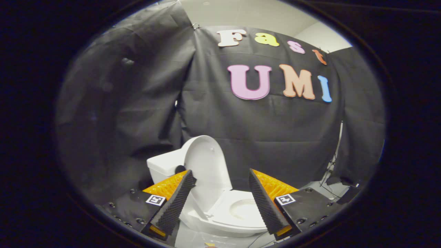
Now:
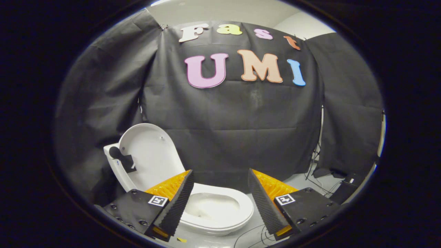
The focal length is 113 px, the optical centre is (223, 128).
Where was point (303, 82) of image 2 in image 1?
[330, 99]
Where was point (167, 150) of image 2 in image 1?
[216, 162]
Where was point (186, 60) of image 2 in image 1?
[229, 68]
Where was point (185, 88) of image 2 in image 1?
[228, 97]
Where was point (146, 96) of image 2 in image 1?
[186, 101]
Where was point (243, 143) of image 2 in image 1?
[278, 153]
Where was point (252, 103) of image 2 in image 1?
[289, 118]
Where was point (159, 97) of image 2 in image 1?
[200, 103]
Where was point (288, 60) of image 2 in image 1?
[318, 77]
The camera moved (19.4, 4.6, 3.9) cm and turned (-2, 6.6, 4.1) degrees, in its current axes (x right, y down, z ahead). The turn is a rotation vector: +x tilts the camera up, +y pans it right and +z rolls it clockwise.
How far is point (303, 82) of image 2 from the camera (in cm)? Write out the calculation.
Match in image 1: (330, 99)
Lens distortion: too large to triangulate
Depth ~ 70.3 cm
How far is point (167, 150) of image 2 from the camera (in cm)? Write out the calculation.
Match in image 1: (216, 162)
Lens distortion: too large to triangulate
Depth ~ 51.9 cm
